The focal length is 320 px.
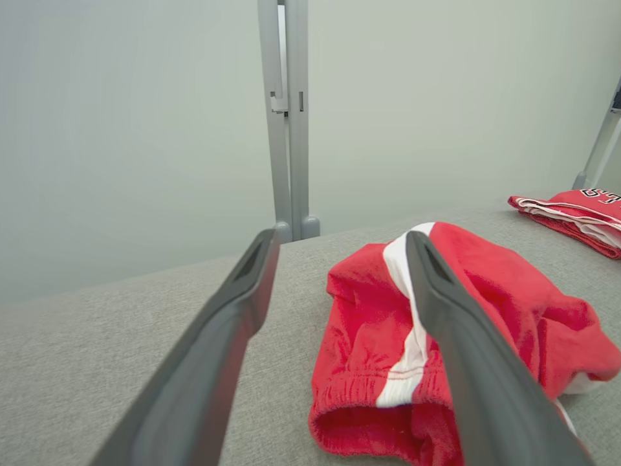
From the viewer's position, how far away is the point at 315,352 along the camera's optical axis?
23.8 cm

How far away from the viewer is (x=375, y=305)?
0.212 m

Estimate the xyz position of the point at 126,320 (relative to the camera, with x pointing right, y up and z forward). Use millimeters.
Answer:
(-157, -75, 278)

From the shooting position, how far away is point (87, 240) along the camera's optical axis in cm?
56.8

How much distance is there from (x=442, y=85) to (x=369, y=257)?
60.2 centimetres

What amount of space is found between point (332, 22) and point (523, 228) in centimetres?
44.7

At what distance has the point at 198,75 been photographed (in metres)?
0.499

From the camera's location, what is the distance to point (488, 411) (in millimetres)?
57

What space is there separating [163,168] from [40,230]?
0.738ft

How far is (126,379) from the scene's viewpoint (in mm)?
226

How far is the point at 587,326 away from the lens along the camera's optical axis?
0.505 feet

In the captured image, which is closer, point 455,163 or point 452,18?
point 452,18

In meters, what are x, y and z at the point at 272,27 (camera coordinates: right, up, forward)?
(-0.062, 0.333, 0.499)

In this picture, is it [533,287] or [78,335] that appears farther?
[78,335]

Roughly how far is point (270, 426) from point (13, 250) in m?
0.588

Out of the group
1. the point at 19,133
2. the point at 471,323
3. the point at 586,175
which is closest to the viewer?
the point at 471,323

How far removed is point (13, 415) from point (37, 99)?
439 millimetres

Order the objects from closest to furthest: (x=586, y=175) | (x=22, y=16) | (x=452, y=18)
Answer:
(x=22, y=16) → (x=452, y=18) → (x=586, y=175)

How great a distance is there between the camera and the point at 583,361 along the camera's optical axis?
0.457 ft

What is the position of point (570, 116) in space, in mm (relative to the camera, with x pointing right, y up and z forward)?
(744, 334, 830)

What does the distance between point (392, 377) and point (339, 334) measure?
61 millimetres

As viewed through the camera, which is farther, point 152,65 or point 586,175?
point 586,175

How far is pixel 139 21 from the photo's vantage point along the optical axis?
441mm
